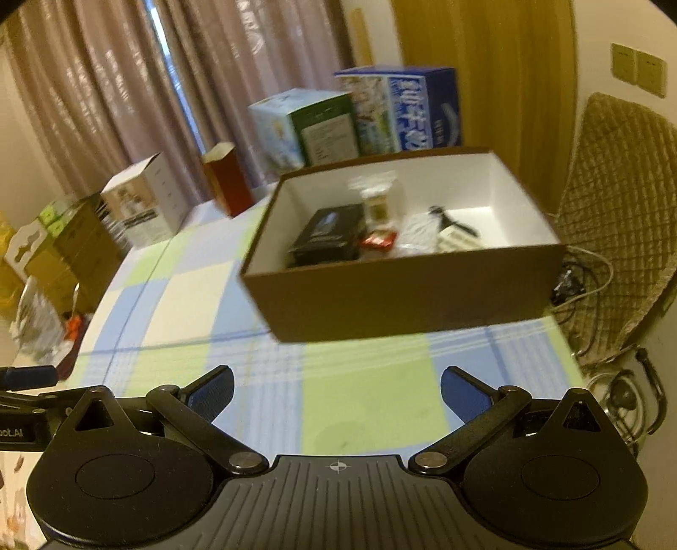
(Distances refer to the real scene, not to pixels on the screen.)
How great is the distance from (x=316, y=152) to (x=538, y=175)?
66.2cm

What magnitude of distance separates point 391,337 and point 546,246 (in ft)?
0.67

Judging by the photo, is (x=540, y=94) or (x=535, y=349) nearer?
(x=535, y=349)

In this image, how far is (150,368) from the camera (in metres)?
0.42

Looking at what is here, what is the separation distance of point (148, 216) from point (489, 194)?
0.71 metres

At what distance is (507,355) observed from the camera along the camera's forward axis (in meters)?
0.31

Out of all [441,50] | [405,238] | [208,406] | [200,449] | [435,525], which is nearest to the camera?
[435,525]

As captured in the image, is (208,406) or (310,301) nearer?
(208,406)

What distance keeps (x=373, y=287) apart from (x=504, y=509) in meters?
0.27

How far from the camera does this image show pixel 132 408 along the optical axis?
0.07 meters

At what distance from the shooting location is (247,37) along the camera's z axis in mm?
1005

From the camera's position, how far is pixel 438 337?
35.5 centimetres

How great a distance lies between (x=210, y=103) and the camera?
47.09 inches

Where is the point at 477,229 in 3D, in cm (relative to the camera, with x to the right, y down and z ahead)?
(22.2, -10.0, 46.1)

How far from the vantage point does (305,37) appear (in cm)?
107.0

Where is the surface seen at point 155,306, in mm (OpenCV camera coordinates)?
(-336, 24, 518)

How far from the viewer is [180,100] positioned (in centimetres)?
115.2

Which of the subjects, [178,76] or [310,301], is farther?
[178,76]

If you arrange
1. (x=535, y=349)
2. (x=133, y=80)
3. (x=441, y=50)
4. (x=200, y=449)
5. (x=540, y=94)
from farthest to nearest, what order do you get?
(x=133, y=80), (x=540, y=94), (x=441, y=50), (x=535, y=349), (x=200, y=449)

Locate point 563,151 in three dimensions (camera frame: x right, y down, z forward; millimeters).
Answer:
(657, -412, 679)

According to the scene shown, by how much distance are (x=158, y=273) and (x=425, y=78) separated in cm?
62.9

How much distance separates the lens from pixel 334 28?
3.351 feet

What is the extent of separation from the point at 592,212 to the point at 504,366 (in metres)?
0.61
